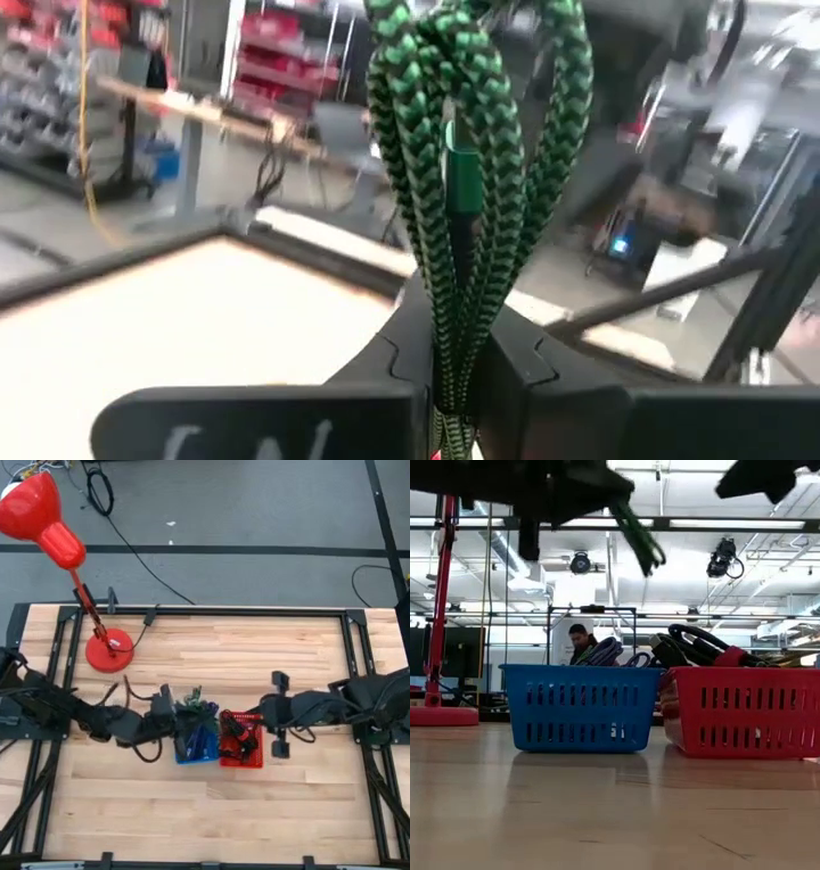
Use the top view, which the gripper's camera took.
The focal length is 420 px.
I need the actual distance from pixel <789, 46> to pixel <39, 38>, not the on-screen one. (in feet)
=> I'd say 17.3 feet.
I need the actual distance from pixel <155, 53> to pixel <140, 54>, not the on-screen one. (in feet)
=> I'd say 0.3 feet.
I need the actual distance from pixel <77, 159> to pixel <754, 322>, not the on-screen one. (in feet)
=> I'd say 10.9 feet.
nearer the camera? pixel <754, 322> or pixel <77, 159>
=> Pixel <754, 322> is closer to the camera.
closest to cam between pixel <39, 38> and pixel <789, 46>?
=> Pixel <39, 38> is nearer.
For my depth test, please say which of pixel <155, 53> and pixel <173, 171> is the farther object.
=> It would be pixel <173, 171>.
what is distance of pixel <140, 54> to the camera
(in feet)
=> I'd say 7.4 feet.
